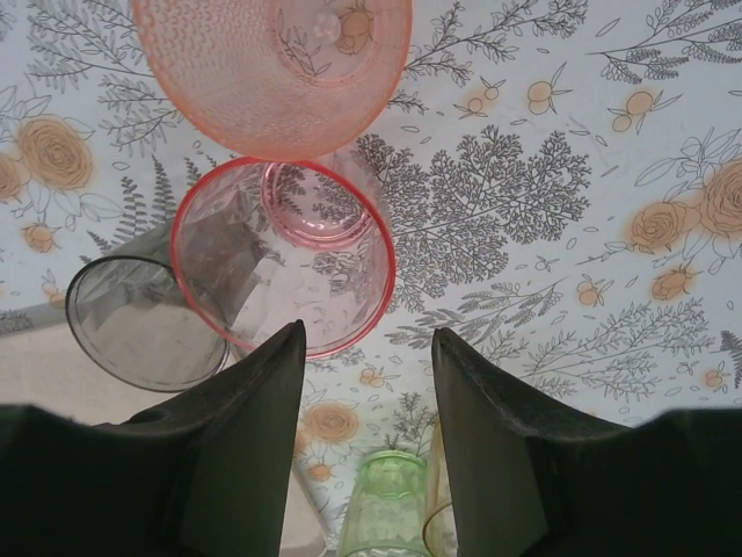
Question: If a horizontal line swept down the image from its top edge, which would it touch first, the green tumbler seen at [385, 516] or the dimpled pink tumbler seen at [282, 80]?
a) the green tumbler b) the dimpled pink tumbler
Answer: b

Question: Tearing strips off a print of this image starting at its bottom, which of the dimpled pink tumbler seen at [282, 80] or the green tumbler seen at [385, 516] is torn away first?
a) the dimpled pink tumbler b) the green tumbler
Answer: b

